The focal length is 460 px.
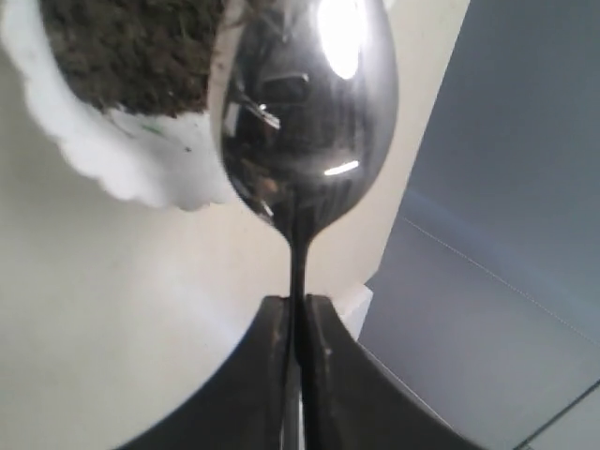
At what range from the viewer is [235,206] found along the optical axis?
13.00 inches

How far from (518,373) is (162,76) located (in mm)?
1018

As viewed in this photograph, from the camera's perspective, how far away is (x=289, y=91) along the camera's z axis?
100 mm

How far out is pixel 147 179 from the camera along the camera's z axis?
0.425 feet

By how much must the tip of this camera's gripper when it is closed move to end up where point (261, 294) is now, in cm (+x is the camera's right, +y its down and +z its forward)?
(-3.6, 5.5, 33.0)

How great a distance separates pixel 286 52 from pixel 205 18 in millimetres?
64

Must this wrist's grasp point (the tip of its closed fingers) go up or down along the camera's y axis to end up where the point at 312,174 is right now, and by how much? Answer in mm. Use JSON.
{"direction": "up", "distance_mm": 39}

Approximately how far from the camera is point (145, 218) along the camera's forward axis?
0.27 meters

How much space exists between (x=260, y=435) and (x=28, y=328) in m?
0.23

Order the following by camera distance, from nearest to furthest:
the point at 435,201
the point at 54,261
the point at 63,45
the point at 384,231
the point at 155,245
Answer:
the point at 63,45, the point at 54,261, the point at 155,245, the point at 384,231, the point at 435,201

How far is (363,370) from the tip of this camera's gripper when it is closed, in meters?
0.04

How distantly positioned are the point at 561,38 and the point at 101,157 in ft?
2.40

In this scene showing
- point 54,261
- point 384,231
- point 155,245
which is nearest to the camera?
point 54,261

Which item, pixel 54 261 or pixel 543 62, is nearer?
pixel 54 261

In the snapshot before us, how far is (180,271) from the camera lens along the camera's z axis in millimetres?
321

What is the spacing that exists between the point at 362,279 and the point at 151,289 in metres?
0.45

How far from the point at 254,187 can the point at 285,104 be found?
0.02 metres

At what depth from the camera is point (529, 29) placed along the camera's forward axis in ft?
2.26

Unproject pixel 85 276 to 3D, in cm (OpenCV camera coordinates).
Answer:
(-11.6, 3.8, 25.3)

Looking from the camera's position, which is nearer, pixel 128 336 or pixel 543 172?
pixel 128 336

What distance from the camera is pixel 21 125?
18.1 cm

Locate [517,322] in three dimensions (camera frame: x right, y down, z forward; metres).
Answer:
(0.430, 0.228, 0.913)

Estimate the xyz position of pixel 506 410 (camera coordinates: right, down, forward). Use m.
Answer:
(0.444, 0.436, 0.994)

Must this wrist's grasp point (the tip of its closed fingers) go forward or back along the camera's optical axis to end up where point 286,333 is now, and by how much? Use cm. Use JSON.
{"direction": "back", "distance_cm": 2.5}

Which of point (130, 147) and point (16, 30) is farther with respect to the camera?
point (130, 147)

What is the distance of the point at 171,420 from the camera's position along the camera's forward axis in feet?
0.21

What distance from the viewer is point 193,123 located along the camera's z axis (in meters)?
0.16
